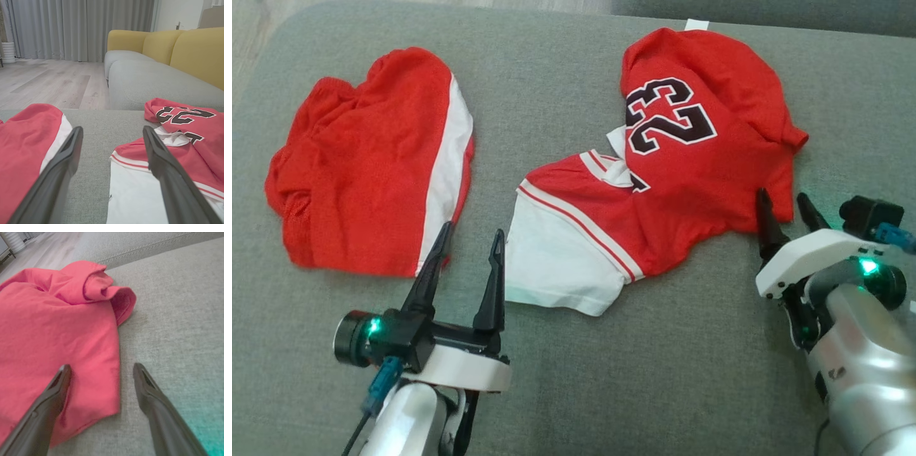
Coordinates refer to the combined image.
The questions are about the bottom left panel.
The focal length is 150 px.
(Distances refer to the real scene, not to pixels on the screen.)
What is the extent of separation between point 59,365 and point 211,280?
5.57 inches

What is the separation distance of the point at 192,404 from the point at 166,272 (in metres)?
0.14

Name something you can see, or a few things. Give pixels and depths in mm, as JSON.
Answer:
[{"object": "jersey", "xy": [24, 340], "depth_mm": 98}]

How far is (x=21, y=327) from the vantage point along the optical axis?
9.9 cm

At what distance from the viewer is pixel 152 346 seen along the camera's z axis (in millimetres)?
108

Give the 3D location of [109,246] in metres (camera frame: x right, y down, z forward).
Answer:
(-0.006, -0.225, 0.370)

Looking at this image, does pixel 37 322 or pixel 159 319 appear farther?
pixel 159 319

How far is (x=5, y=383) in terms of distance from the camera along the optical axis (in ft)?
0.29

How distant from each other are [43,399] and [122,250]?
37.2 cm

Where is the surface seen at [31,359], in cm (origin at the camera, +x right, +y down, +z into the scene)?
(-5.3, 1.0, 9.6)

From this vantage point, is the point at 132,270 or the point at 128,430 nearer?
the point at 128,430

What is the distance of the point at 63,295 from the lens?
12.4cm

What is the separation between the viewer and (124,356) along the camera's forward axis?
0.358 feet

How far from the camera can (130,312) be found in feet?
0.42

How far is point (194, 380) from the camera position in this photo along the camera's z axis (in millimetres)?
86

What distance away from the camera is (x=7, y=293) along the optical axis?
113 mm

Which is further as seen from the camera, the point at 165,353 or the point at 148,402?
the point at 165,353

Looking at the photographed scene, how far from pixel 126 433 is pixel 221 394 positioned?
0.171 feet
